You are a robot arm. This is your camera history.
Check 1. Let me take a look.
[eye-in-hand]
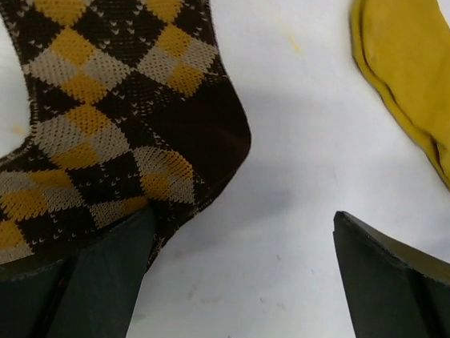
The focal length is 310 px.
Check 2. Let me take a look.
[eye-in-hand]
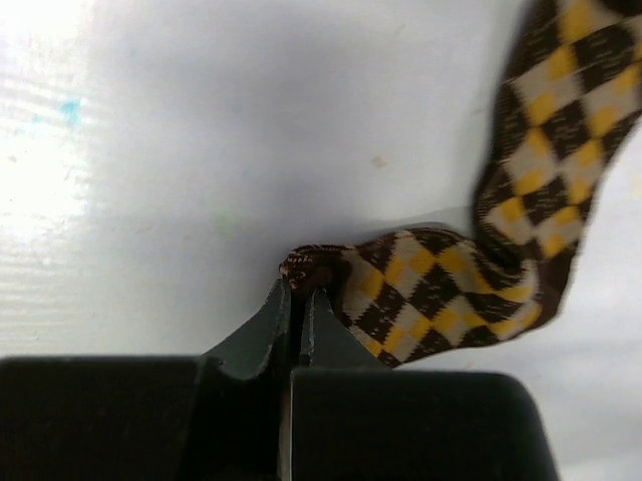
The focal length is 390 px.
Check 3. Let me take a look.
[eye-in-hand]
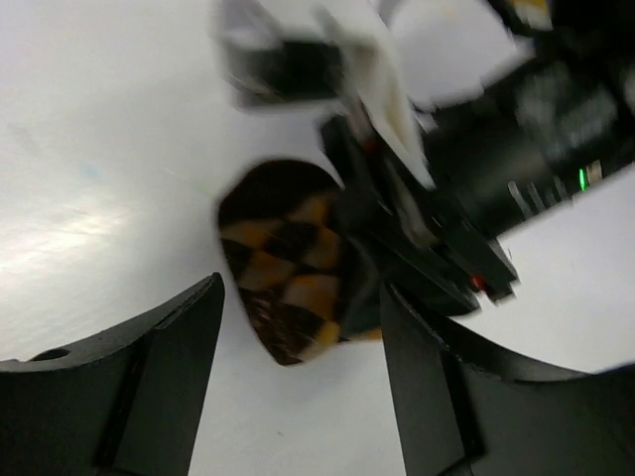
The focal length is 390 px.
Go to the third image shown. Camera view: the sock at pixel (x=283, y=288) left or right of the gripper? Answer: From what I can see, left.
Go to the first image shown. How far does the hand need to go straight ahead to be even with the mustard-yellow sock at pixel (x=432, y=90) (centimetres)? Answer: 13.8 centimetres along the approach axis.
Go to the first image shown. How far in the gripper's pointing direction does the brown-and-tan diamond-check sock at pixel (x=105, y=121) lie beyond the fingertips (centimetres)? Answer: I'd say 1.4 centimetres.
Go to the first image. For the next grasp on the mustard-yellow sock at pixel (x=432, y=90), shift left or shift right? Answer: The mustard-yellow sock at pixel (x=432, y=90)? right.
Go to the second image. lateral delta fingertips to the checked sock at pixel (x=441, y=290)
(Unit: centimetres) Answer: Roughly 6.2 centimetres right.
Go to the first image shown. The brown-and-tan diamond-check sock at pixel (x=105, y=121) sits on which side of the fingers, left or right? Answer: Left, judging by the image.
